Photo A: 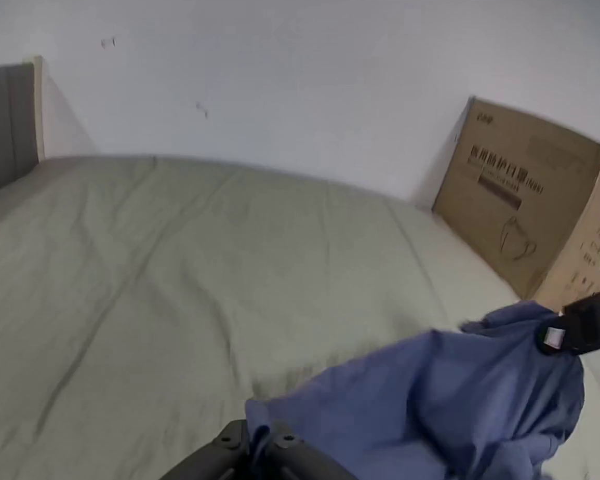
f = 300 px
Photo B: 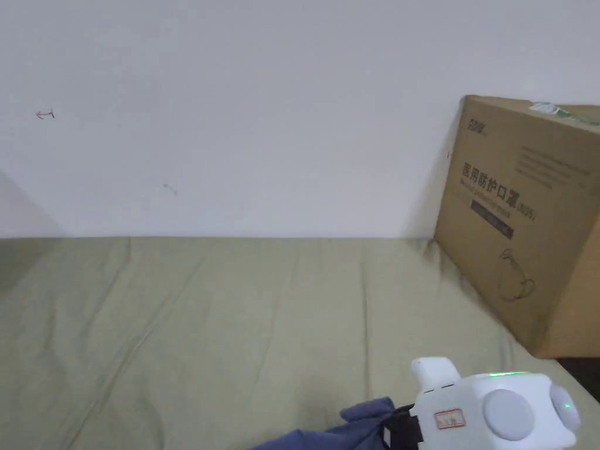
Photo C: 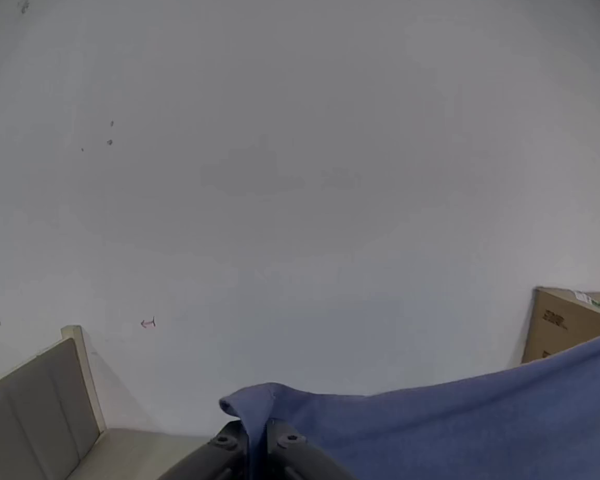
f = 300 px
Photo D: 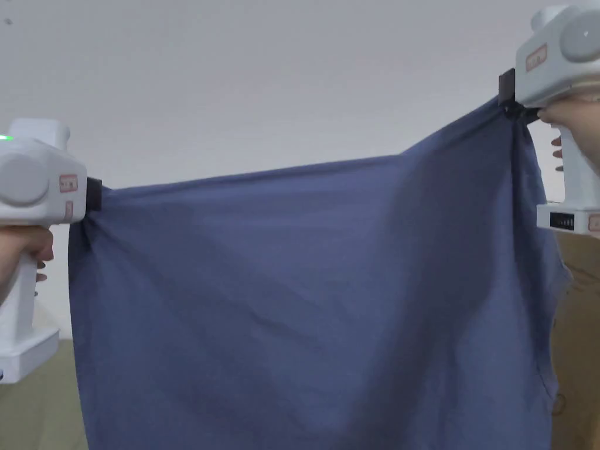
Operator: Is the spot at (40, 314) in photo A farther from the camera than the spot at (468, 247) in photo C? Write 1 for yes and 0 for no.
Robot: 0
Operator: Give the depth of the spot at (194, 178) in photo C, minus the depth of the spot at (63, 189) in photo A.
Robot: 196 millimeters
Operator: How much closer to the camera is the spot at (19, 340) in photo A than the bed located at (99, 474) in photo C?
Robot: 295 millimeters
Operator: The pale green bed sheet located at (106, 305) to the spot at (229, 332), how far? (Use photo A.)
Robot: Approximately 153 millimeters
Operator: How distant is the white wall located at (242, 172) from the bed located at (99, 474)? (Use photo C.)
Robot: Approximately 946 millimeters
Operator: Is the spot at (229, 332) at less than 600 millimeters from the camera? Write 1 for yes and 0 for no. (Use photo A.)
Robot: 1
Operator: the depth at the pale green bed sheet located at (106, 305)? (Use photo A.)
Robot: Approximately 290 millimeters
